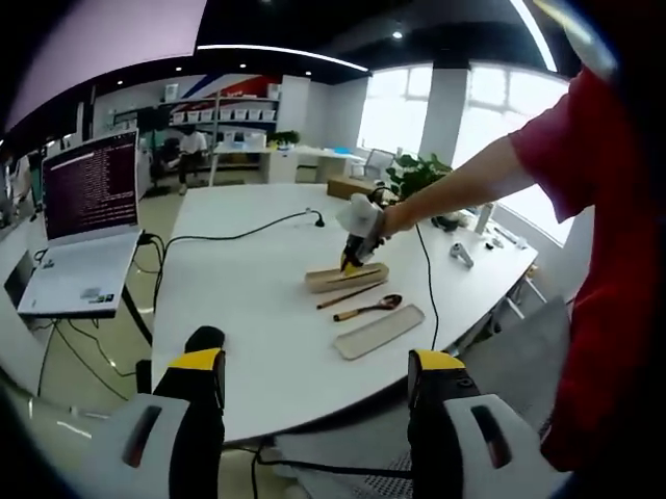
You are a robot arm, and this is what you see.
Which is closer: point (419, 247), point (232, 340)?
=> point (232, 340)
Depth estimate for point (291, 246), please. Give it in centimeters.
=> 65.5
the depth at point (340, 127) (centimeters)?
=> 479.6
